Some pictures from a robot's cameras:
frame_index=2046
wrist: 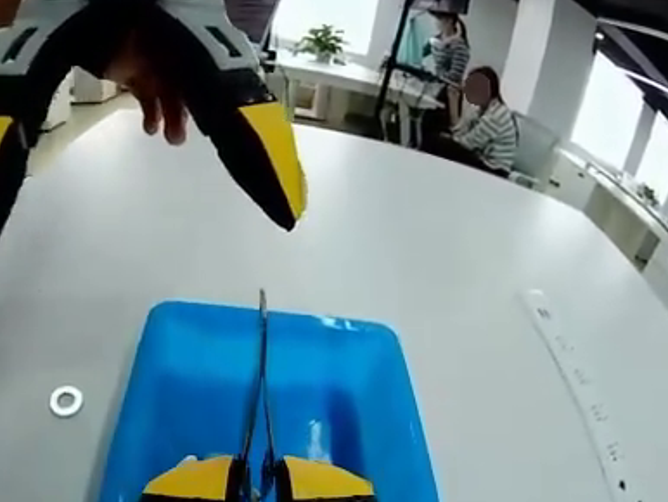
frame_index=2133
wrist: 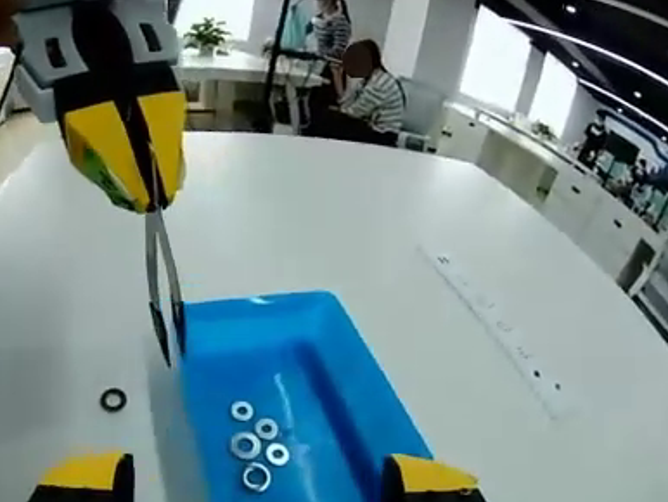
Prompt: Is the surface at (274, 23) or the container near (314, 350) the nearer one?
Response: container near (314, 350)

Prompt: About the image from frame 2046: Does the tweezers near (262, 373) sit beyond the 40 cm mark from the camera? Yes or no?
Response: No

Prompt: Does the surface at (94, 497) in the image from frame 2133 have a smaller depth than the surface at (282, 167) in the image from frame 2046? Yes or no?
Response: Yes

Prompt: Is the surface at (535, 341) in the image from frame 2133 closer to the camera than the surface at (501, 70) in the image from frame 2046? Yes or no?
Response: Yes

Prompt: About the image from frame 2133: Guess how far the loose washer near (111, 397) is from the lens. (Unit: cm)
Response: 20.1

